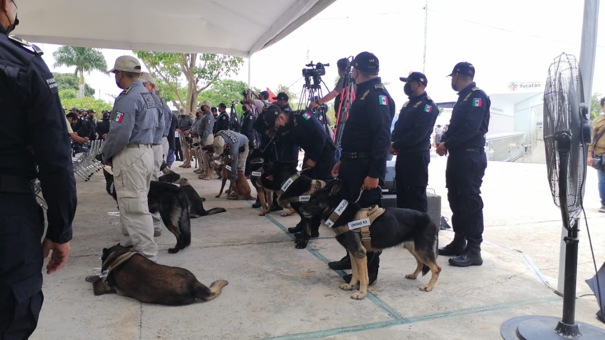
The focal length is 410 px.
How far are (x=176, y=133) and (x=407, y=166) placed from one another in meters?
13.1

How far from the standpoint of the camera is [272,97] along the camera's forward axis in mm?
9109

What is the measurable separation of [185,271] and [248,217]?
302 centimetres

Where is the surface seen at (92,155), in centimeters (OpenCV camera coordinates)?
(-539, -38, 1055)

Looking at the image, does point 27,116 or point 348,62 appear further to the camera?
point 348,62

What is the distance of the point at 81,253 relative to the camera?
168 inches

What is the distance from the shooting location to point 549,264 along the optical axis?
13.7ft

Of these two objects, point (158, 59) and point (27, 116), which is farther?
point (158, 59)

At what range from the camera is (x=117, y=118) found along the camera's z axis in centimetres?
356

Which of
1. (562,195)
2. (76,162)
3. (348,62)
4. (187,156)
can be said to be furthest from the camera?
(187,156)

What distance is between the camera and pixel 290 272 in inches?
150

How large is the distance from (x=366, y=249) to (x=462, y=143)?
5.17 feet

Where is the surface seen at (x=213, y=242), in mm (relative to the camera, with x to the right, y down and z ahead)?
(-1040, 841, 4801)

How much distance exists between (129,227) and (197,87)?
67.0 ft

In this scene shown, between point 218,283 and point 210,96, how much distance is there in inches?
1433

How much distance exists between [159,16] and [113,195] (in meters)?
4.86

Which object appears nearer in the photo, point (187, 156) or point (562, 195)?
point (562, 195)

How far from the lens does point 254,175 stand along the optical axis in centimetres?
601

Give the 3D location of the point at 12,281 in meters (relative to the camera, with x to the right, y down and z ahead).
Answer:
(-0.98, 0.38, 1.39)

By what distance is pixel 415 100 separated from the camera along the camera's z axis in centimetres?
434

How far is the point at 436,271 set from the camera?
11.1 ft

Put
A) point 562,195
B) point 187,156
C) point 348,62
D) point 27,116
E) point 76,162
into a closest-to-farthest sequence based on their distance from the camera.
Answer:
point 27,116
point 562,195
point 348,62
point 76,162
point 187,156

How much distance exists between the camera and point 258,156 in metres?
6.52
